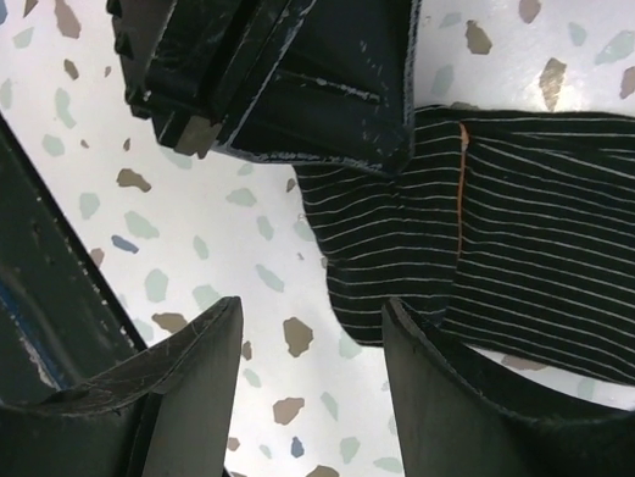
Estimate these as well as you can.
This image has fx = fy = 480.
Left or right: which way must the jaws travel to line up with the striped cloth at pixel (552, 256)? Right
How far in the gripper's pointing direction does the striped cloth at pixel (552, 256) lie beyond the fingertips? 2.9 centimetres
